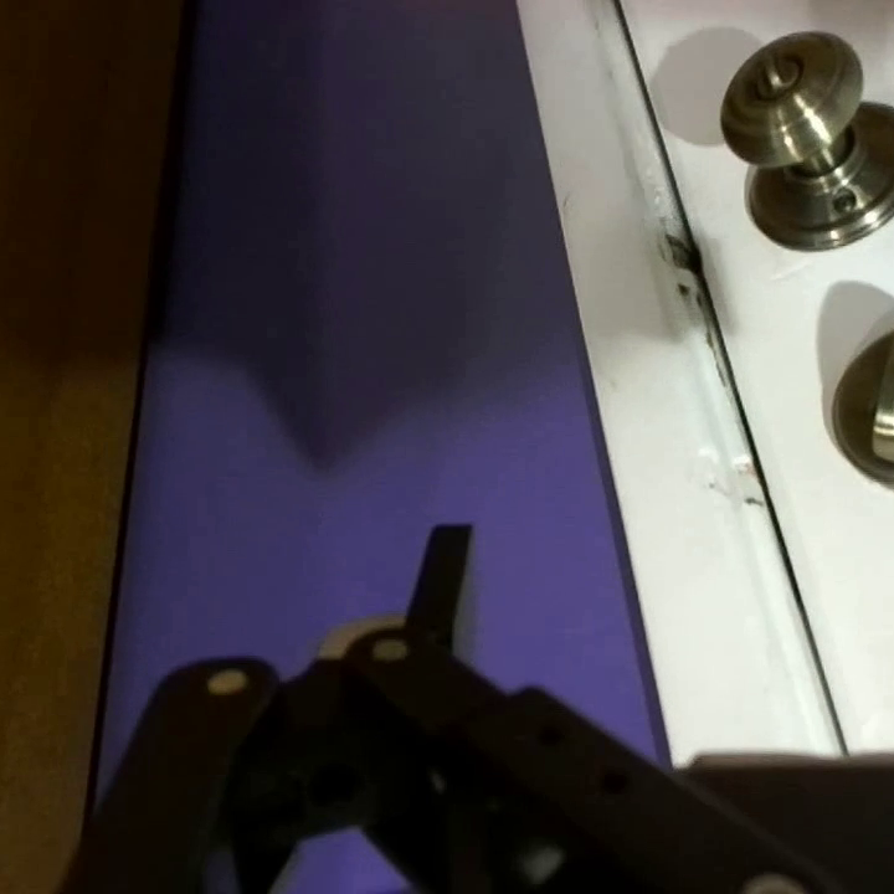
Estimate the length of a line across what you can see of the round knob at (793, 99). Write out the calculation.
Actual size ≈ 4.7 cm
Opposite edges: (724, 99), (859, 99)
Apparent size = 859 − 724 = 135 px
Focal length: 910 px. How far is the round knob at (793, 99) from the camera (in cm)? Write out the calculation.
Distance = focal length × actual size ÷ apparent size = 910 × 4.7 ÷ 135 = 31.7 cm
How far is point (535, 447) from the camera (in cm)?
40.4
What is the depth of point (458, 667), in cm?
11.2
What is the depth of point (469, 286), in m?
0.47
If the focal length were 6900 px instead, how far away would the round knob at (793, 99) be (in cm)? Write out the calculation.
Distance = focal length × actual size ÷ apparent size = 6900 × 4.7 ÷ 135 = 240.2 cm
